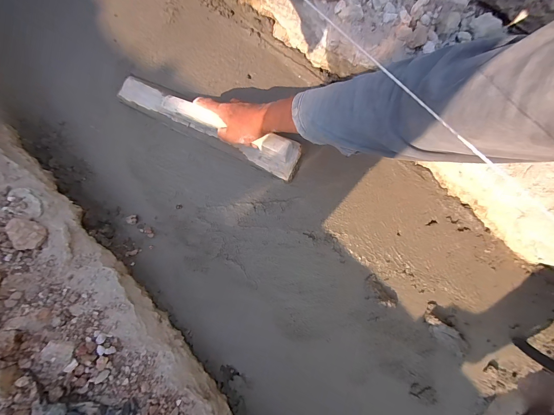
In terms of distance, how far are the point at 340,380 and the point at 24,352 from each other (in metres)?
0.446

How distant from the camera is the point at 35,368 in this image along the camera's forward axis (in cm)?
34.2

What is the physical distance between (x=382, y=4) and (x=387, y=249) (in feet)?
1.324

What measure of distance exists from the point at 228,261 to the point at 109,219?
0.760 feet

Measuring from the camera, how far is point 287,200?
1.692 feet

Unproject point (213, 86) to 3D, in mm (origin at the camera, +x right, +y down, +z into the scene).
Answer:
(-130, -247, 564)

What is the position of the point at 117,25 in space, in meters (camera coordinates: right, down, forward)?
(-0.335, -0.383, 0.580)

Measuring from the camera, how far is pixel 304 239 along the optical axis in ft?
1.657

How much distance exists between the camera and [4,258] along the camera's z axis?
14.97 inches

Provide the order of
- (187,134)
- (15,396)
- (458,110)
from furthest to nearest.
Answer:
(187,134), (15,396), (458,110)

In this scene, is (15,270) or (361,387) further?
(361,387)

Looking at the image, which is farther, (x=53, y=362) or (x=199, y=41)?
(x=199, y=41)

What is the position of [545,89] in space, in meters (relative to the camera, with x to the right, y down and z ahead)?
(0.167, -0.074, 0.172)

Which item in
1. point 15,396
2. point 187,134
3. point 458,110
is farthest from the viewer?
point 187,134

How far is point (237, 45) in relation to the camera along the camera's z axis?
57.9 centimetres

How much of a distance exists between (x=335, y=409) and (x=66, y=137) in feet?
2.278

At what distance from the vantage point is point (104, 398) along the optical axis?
13.97 inches

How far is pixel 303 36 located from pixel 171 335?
0.580m

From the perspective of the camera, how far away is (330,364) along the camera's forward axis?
46.2 centimetres

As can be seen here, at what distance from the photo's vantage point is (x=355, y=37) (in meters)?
0.454

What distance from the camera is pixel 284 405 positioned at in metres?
0.445

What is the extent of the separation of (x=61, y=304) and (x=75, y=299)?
0.018 meters

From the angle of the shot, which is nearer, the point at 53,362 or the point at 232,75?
the point at 53,362
